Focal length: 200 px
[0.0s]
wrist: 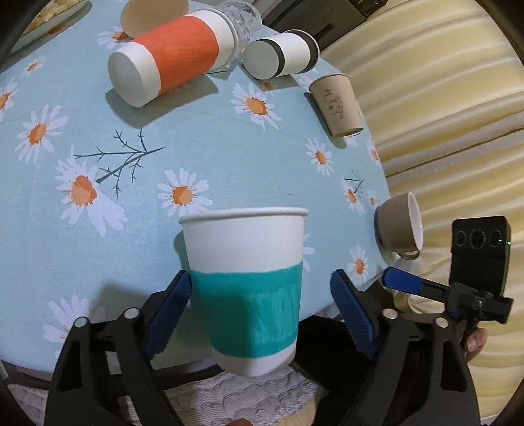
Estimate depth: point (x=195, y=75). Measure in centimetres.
13 centimetres
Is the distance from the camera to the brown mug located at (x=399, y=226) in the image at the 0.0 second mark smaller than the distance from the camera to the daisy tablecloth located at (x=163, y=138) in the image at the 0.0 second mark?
no
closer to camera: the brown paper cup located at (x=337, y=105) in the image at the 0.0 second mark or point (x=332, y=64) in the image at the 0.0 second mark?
the brown paper cup located at (x=337, y=105) in the image at the 0.0 second mark
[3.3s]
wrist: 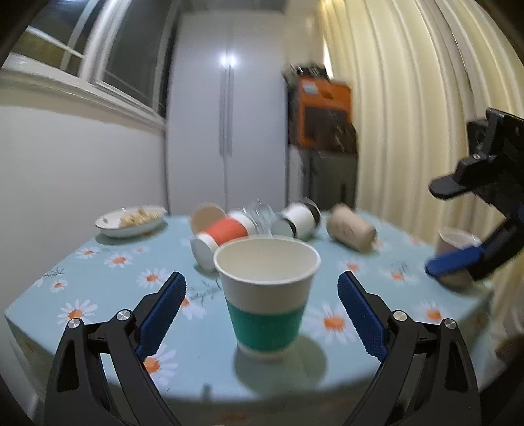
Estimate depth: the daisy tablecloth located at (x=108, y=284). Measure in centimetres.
22 centimetres
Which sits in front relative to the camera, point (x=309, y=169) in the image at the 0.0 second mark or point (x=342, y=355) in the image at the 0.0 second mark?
point (x=309, y=169) in the image at the 0.0 second mark
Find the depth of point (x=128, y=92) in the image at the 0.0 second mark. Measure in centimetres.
10 centimetres
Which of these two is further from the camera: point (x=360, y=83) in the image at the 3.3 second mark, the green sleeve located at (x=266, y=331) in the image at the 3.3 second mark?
point (x=360, y=83) in the image at the 3.3 second mark
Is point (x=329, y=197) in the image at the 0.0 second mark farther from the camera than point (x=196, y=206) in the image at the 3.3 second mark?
no
